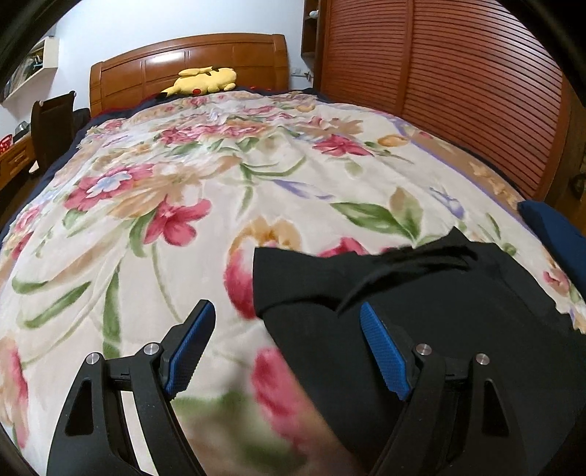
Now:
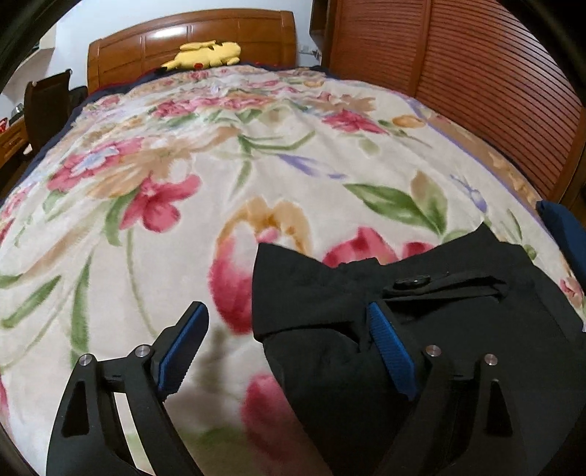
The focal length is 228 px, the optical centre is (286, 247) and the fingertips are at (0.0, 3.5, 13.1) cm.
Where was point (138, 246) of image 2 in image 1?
[162, 257]
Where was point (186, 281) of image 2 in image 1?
[206, 281]
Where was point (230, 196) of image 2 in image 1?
[236, 216]
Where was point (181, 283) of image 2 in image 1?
[201, 283]
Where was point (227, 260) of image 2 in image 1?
[238, 265]
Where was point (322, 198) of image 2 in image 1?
[312, 215]
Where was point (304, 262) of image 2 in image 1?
[294, 256]
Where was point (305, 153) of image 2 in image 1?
[297, 178]
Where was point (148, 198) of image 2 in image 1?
[167, 218]
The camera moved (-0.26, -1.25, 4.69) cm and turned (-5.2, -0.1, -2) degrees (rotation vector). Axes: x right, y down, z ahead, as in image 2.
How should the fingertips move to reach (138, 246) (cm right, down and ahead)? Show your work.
In image 1: (162, 257)
Lens distortion: too large to triangulate
Estimated depth: about 16.1 cm
Right of the camera: about -12.4 cm
Down from the camera: about 0.0 cm
From the fingertips = (right, down, depth) - fingertips = (-12.4, 0.0, 16.1) - (0.0, 3.5, 13.1) = (-12.4, -3.5, 3.0) cm
Between the fingers? no
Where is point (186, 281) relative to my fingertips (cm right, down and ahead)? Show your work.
In image 1: (206, 281)
Lens distortion: small
With the camera's turn undone = (206, 281) rotated by (5.2, 0.1, 2) degrees = (206, 257)
Shift in y = 257 - 281 = -24 px
Pixels from centre = 257 - 247 = 10 px
Depth = (focal length * move down - pixels from centre * move ahead) / shift = (228 * (-1.25) - 10 * 4.69) / (-24) = (-285 - 46.9) / (-24) = -331.9 / (-24) = 13.8 cm
Right of the camera: about -6.5 cm
Down from the camera: about 2.2 cm
From the fingertips = (right, down, depth) - fingertips = (-6.5, 2.2, 13.8) - (0.0, 3.5, 13.1) = (-6.5, -1.3, 0.7) cm
Between the fingers? no
